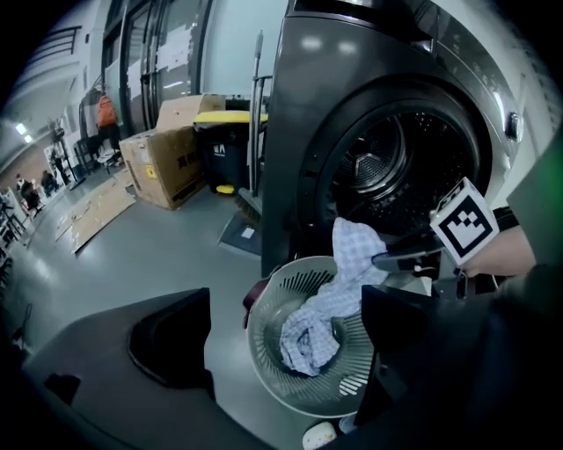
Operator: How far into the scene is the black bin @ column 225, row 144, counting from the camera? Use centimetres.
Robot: Somewhere near 64.4 cm.
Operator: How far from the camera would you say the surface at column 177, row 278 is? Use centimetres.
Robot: Somewhere near 46.7 cm.
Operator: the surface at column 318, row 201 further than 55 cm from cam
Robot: No
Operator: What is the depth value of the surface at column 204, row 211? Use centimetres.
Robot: The camera is 77.4 cm from the surface at column 204, row 211.
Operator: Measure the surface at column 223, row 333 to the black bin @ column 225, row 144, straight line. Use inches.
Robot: 35.1 in or so.
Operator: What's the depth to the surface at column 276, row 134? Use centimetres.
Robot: 17.8 cm.
